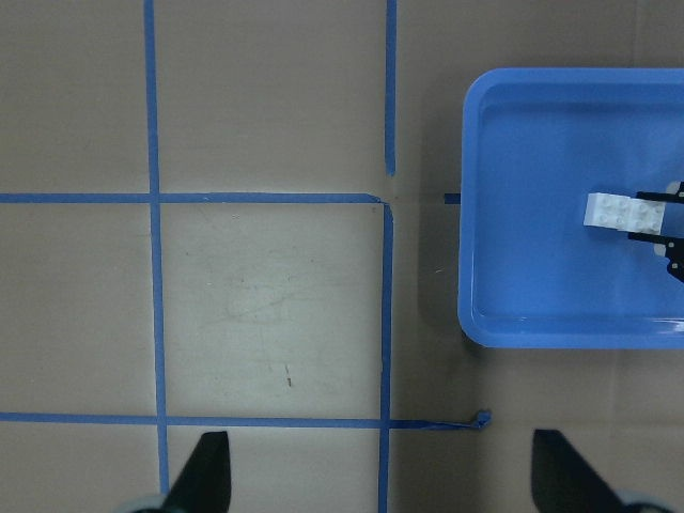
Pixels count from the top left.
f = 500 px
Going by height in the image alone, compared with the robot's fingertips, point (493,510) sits lower.
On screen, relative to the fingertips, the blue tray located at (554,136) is higher.
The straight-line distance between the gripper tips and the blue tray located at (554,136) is 0.426 metres.
